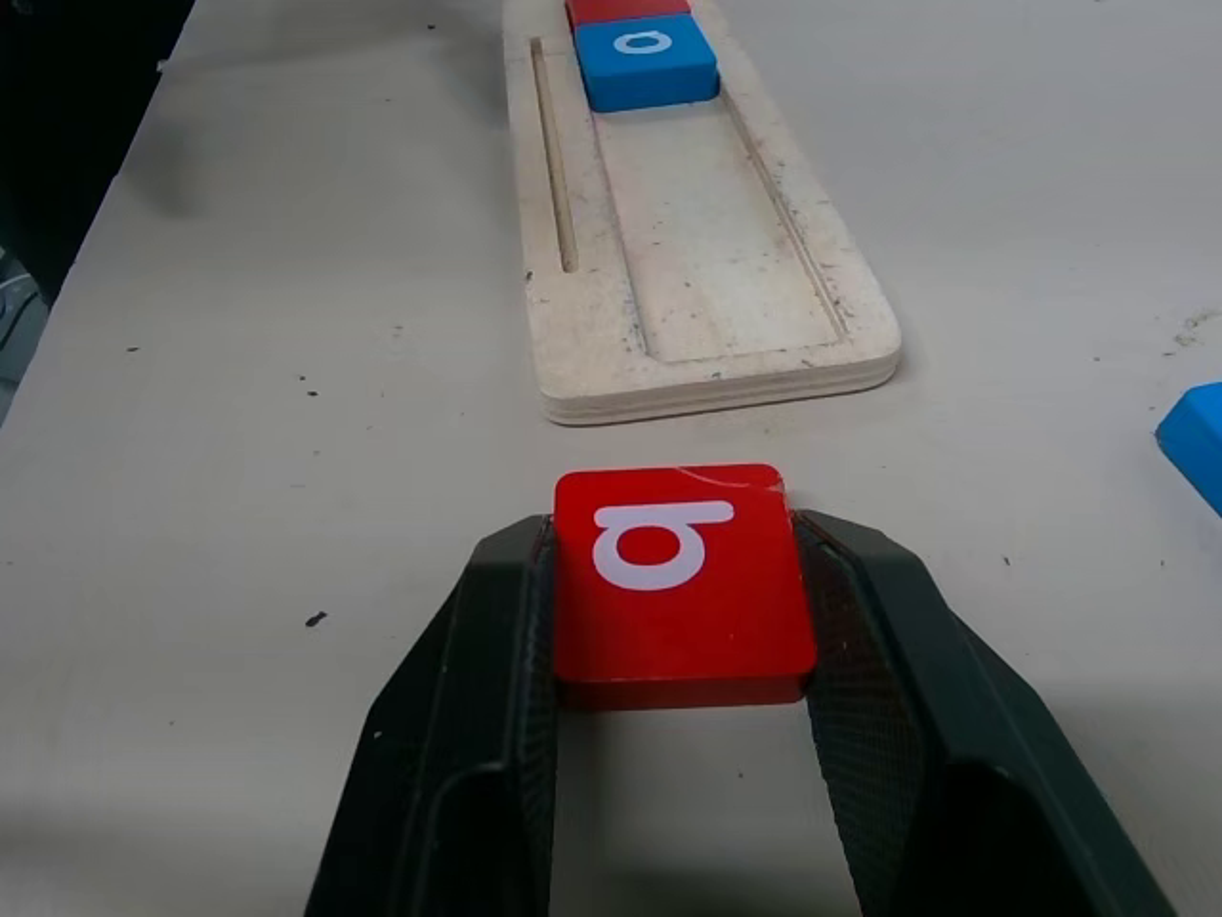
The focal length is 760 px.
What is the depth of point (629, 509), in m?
0.098
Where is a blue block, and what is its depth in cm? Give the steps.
Location: (652, 62)
Edges: (582, 70), (713, 54)
Span in pixels = sqrt((713 - 582)^2 + (70 - 54)^2) = 132 px
Actual span ≈ 3.1 cm
Distance = focal length * actual span / span in pixels = 760 * 3.1 / 132 = 17.8 cm
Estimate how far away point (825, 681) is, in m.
0.081
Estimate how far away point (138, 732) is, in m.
0.092
